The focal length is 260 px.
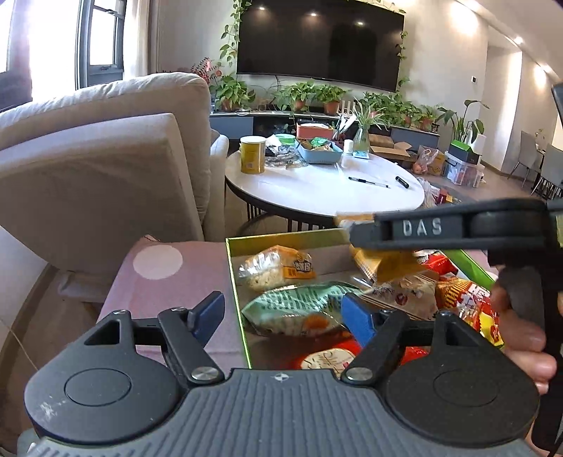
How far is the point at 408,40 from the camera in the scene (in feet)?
6.131

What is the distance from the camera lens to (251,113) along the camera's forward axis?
198.1 centimetres

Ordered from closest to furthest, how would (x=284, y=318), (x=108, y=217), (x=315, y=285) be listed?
(x=284, y=318)
(x=315, y=285)
(x=108, y=217)

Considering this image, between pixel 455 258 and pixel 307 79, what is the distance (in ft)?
7.513

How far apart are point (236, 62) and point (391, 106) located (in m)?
1.484

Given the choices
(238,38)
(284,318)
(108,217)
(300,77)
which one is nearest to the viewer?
(284,318)

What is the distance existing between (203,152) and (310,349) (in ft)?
1.435

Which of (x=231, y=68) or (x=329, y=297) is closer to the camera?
(x=329, y=297)

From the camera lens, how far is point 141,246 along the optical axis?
1.114 ft

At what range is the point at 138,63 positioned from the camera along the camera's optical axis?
4.711 ft

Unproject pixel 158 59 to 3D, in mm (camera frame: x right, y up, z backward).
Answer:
(-1046, 1515, -1701)

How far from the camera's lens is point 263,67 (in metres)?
1.939

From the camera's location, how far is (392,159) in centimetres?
206.0

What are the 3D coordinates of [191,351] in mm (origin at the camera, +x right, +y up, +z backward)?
(-27, -34, -71)

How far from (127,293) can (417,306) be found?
29.5cm

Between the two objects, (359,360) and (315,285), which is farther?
(315,285)

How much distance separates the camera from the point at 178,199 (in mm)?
419

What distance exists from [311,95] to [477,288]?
2239 mm

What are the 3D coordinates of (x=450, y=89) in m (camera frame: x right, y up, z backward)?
(1.926, 1.663, -2.188)

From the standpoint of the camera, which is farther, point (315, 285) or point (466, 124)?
point (466, 124)

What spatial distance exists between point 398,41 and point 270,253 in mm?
2775

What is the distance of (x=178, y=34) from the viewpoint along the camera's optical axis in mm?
1625

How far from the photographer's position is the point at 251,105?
6.783 feet
